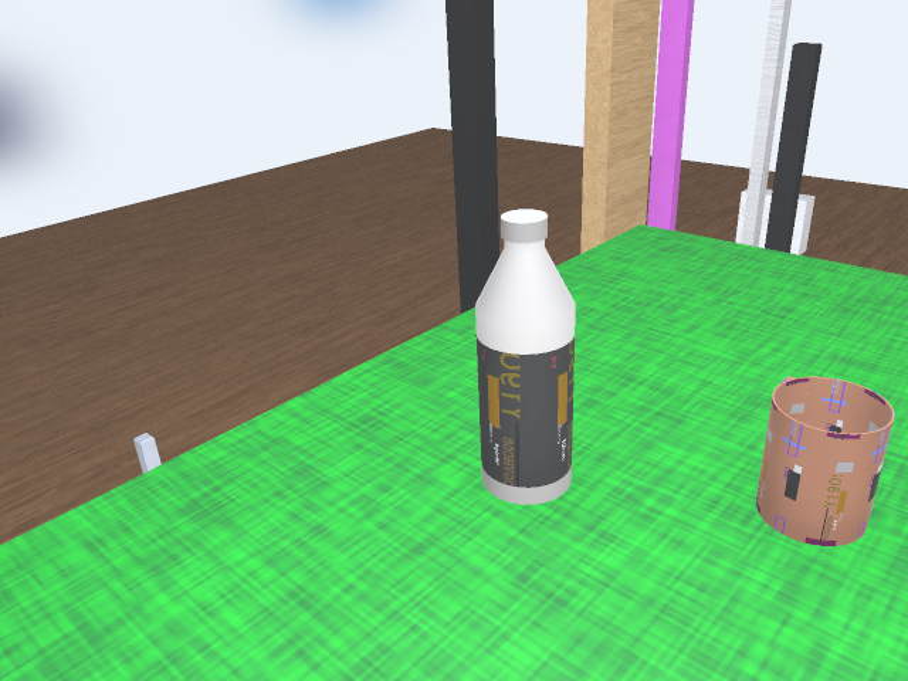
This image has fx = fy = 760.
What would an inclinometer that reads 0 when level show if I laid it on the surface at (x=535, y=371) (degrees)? 90
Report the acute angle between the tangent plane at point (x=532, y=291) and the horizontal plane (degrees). 63
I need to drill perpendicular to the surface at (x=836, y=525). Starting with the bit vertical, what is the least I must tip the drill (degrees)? 90
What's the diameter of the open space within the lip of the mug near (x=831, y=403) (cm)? 6.8
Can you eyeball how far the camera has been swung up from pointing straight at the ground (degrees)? 64
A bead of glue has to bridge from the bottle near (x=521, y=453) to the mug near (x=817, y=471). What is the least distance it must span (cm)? 12.9
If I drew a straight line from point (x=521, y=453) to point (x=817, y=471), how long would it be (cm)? 18.7
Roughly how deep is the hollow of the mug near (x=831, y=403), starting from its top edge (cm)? 7.9
